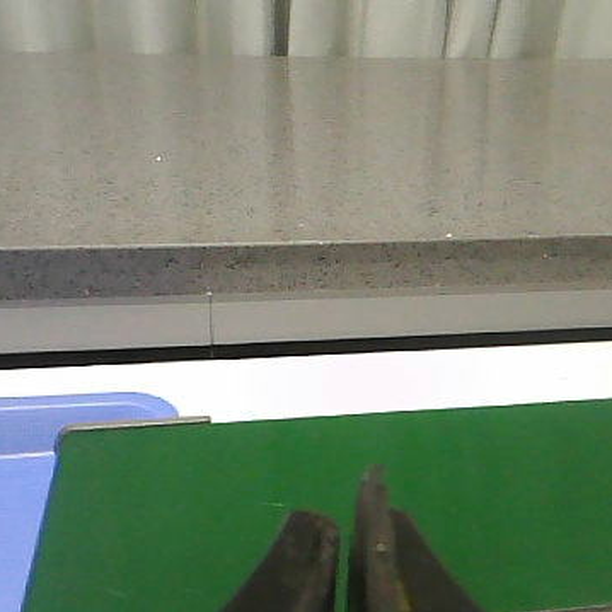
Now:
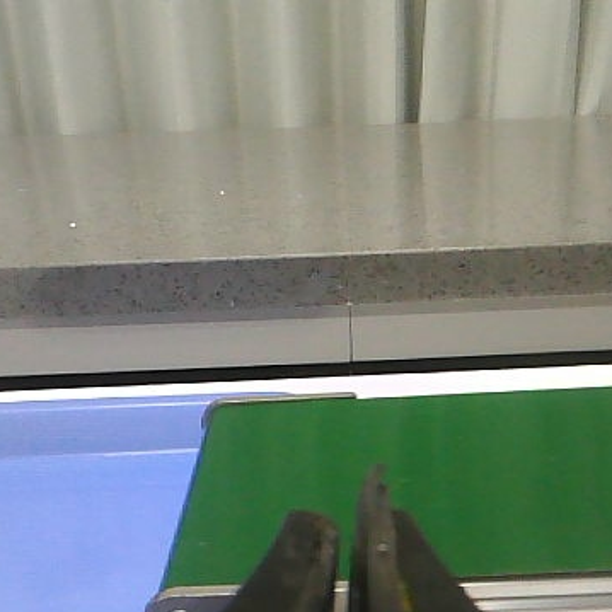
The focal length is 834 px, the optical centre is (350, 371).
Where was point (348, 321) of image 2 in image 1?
[207, 306]
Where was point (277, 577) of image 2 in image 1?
on the gripper
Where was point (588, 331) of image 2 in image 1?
[441, 320]
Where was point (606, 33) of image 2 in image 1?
out of view
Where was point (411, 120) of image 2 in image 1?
[280, 51]
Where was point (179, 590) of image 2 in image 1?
out of view
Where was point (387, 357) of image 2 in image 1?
[249, 343]
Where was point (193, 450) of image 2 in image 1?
[49, 454]
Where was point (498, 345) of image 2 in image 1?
[356, 332]
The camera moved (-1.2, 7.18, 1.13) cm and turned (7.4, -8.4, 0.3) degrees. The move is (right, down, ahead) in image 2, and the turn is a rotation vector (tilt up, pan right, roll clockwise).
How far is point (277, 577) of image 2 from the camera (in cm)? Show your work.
In image 1: it moves with the camera, so can't triangulate
Depth: about 9.6 cm
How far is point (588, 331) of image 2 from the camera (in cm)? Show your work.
In image 1: (441, 320)
Lens distortion: small
With the camera's turn undone = (441, 320) rotated by (-7.4, 8.4, -0.3) degrees = (568, 427)
Disparity in y = 427 - 331 = 96 px
Pixels from centre = 427 - 371 = 56 px
Depth = (focal length * move down - pixels from centre * move ahead) / disparity = (834 * 7.18 - 56 * 1.13) / 96 = (5988.12 - 63.28) / 96 = 5924.84 / 96 = 61.7 cm
